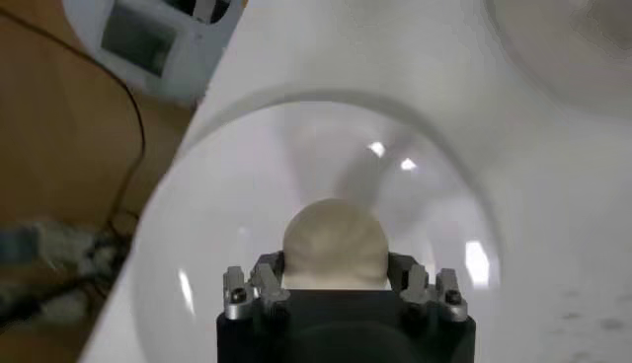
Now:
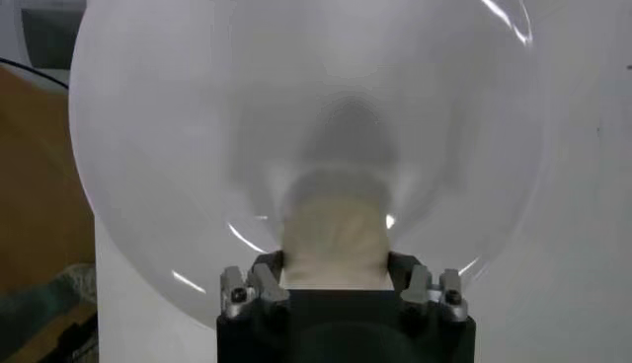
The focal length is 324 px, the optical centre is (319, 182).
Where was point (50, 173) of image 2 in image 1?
[66, 128]
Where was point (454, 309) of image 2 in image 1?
on the gripper
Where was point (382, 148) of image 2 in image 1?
hidden
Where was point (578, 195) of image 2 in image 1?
out of view
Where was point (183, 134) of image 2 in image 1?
[217, 245]
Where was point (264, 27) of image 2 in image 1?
[310, 198]
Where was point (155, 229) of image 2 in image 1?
[163, 308]
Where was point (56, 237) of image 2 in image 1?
[40, 186]
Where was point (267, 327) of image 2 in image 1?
on the gripper
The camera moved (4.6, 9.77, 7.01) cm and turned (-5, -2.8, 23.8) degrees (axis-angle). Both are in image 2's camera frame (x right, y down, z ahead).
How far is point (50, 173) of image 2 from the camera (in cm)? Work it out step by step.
Match in image 1: (66, 128)
Lens distortion: small
Without the rotation = (66, 128) rotated by (5, 2.8, -23.8) degrees = (83, 203)
Disparity in x = 83 − 50 = 33 px
Pixels from centre = 83 − 319 = -236 px
Depth = (focal length × move right − pixels from centre × move ahead) / disparity = (324 × 4.6 − (-236) × 7.01) / 33 = (1490.4 − (-1654.36)) / 33 = 3144.76 / 33 = 95.3 cm
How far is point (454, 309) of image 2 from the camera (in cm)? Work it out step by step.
Match in image 1: it moves with the camera, so can't triangulate
Depth ≈ 14.2 cm
